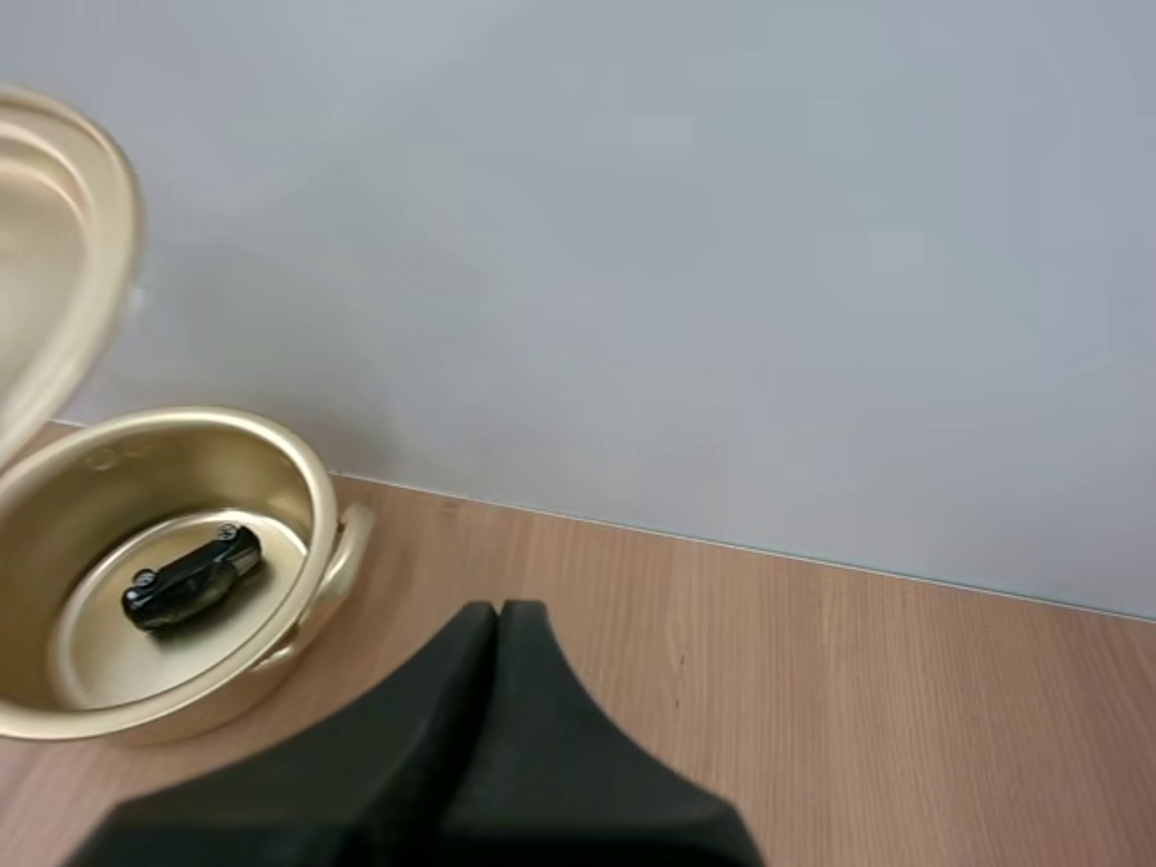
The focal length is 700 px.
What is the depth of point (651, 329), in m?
0.291
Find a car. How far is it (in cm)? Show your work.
Location: (188, 580)
Edge pixels: (180, 556), (209, 608)
Apparent size = sqrt((209 - 180)^2 + (608 - 556)^2) = 60 px
Real size: about 3.0 cm
Distance from the camera = focal length * real size / apparent size = 700 * 3.0 / 60 = 35.0 cm
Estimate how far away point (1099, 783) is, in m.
0.326
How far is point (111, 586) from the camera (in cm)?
35.6
